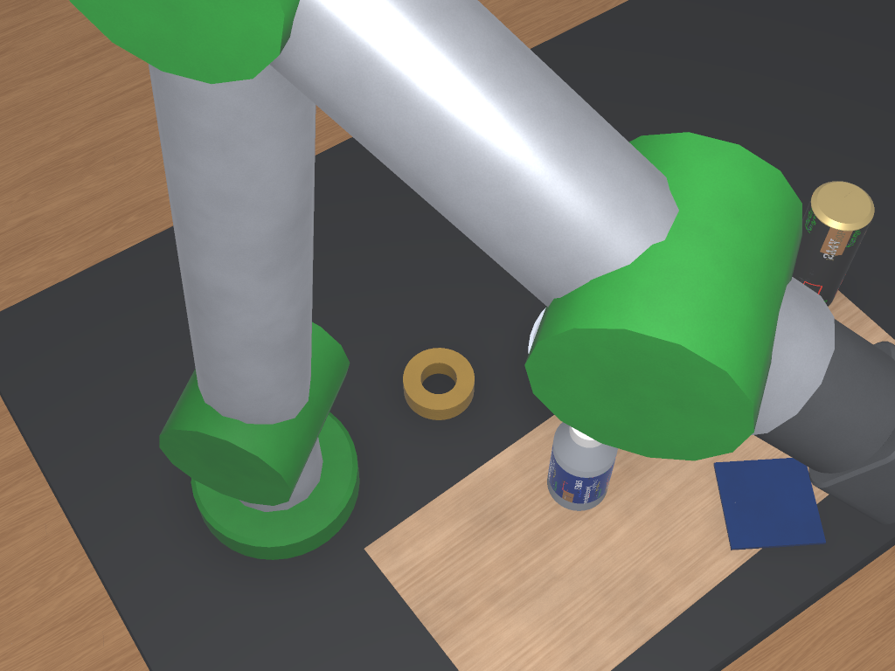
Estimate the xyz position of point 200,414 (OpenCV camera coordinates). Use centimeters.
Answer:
(-17.4, 5.6, 85.8)

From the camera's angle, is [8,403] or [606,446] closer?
[606,446]

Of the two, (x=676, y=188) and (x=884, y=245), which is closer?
(x=676, y=188)

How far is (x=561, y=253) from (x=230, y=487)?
18.56 inches

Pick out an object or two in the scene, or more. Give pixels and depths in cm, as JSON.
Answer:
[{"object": "tile", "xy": [768, 503], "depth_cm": 102.5}, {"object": "bottle", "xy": [579, 469], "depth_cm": 96.2}]

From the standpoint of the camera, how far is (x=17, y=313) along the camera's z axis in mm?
1132

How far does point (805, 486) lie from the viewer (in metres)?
1.034

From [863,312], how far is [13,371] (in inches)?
30.72

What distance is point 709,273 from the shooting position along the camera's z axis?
1.708 feet

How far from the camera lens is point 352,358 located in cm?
110.6

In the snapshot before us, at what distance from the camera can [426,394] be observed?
1064 millimetres

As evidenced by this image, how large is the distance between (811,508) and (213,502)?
49.7 cm

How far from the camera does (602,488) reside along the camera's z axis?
100.2 centimetres

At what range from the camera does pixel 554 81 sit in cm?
52.6

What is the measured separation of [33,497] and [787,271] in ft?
5.600

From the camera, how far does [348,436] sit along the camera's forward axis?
3.369 ft

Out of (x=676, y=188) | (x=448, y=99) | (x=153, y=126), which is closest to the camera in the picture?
(x=448, y=99)

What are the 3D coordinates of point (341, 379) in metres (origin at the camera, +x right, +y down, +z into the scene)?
(-0.081, 0.034, 0.928)
